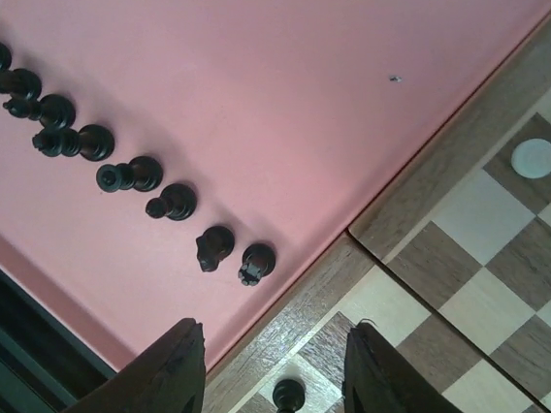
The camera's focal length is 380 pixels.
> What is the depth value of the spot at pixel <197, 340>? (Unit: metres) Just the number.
0.085
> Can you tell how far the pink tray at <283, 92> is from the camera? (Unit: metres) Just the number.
0.186
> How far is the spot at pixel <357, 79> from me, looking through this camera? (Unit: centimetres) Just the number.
18.1
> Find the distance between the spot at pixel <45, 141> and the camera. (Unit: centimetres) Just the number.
16.1
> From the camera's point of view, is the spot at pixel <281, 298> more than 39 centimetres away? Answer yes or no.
no
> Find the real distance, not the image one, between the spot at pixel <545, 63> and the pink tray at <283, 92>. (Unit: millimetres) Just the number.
109
